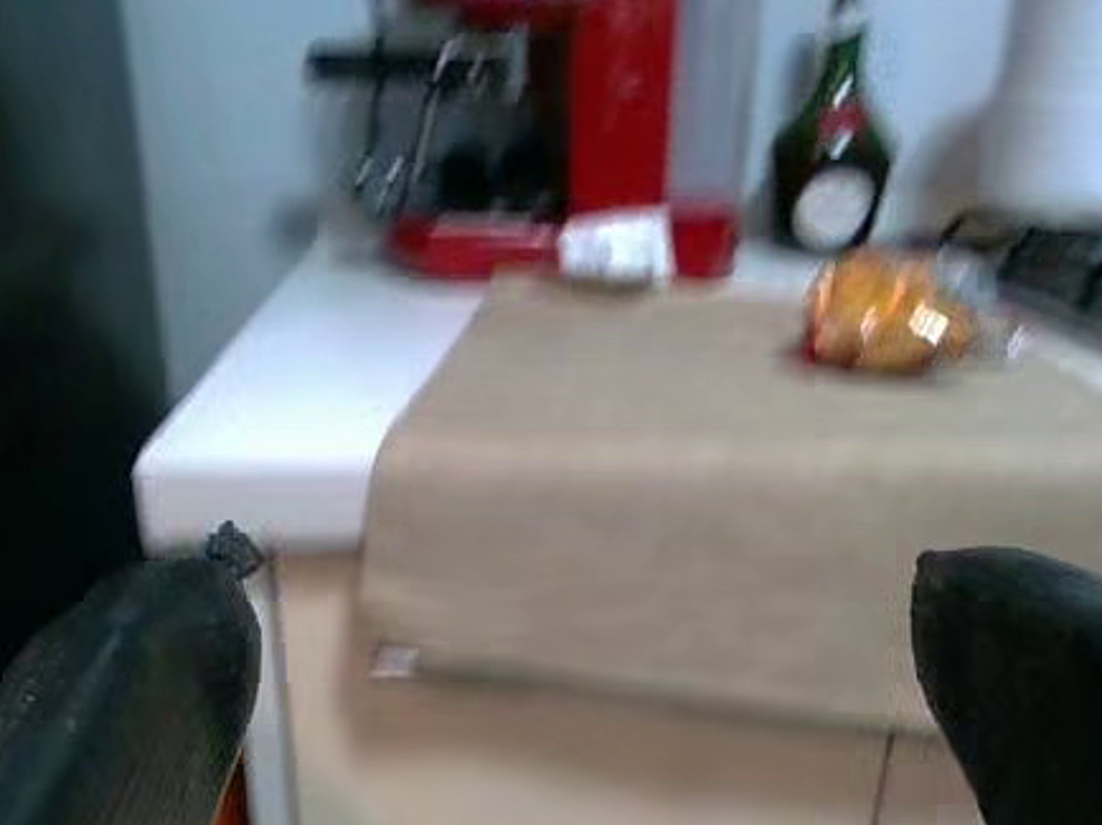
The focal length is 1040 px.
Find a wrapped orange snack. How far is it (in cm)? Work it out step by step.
Location: (895, 313)
Edges: (806, 301), (979, 326)
Size in the image = √((979 − 806)² + (326 − 301)²) = 175 px
Physical size ≈ 8.1 cm
Depth = focal length × physical size / size in the image = 1040 × 8.1 / 175 = 48.1 cm
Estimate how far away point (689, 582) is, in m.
0.422
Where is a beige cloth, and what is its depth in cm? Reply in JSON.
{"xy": [770, 506], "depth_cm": 41.3}
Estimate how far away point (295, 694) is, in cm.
47.2
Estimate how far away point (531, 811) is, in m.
0.505
